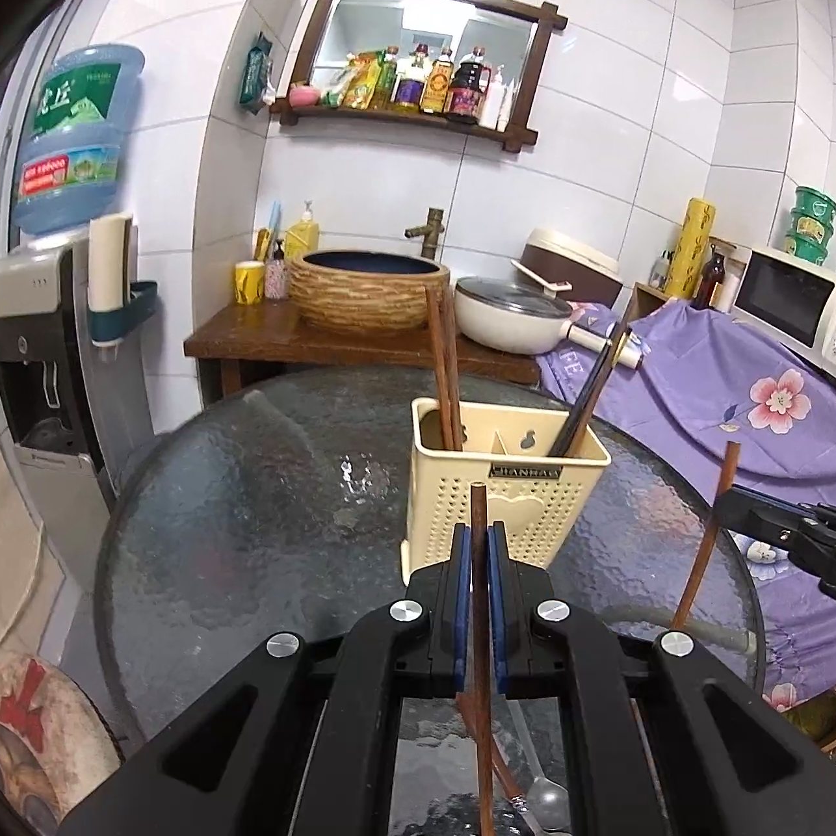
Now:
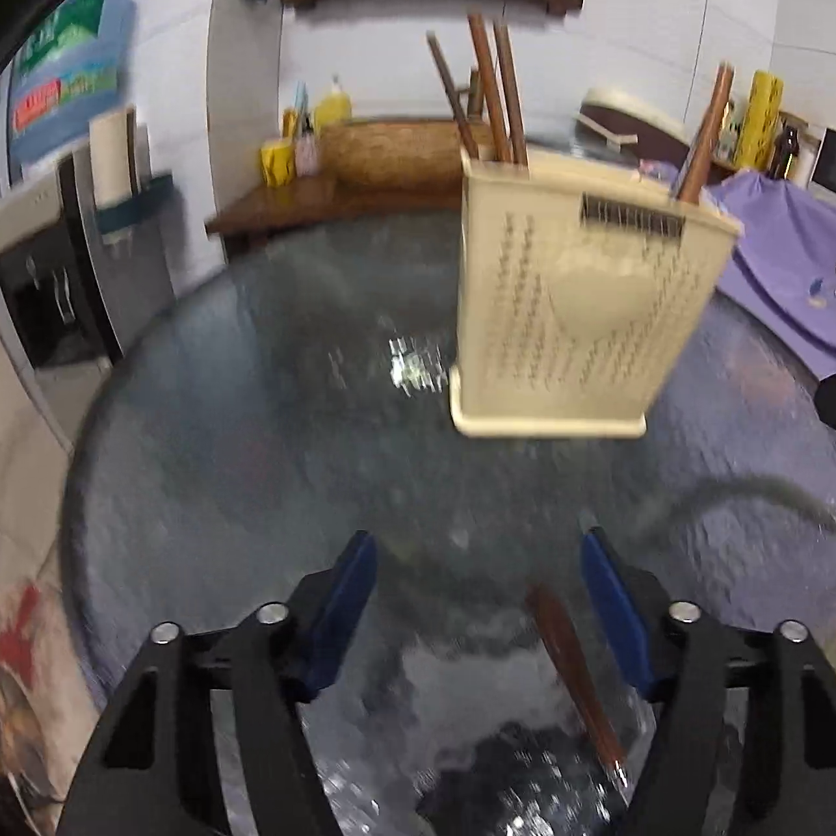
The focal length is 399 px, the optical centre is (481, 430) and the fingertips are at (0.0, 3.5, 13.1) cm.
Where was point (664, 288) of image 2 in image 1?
[550, 503]
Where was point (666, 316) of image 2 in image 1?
[553, 517]
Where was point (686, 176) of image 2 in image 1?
[584, 407]
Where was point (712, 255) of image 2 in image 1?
[586, 479]
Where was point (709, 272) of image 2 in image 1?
[585, 487]
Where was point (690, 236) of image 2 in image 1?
[566, 473]
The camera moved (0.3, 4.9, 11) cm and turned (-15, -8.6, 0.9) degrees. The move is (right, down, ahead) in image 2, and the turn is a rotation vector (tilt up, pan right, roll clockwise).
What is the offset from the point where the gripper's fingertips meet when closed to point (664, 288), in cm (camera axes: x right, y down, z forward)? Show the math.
Match in image 1: (550, 503)
Lens distortion: too large to triangulate
Depth by eye ~ 17.9 cm
Right of the camera ~ 9.3 cm
Down from the camera ~ -7.2 cm
From the fingertips = (right, down, depth) - fingertips = (9.3, -7.2, 17.9) - (0.0, 3.5, 13.1) = (9.3, -10.7, 4.8) cm
Would closing now pinch that exact spot? no
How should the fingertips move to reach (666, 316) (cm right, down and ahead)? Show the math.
Match in image 1: (553, 517)
Lens distortion: too large to triangulate
Depth by eye ~ 19.2 cm
Right of the camera ~ 10.0 cm
Down from the camera ~ -6.1 cm
From the fingertips = (right, down, depth) - fingertips = (10.0, -6.1, 19.2) - (0.0, 3.5, 13.1) = (10.0, -9.6, 6.1) cm
Would closing now pinch that exact spot? no
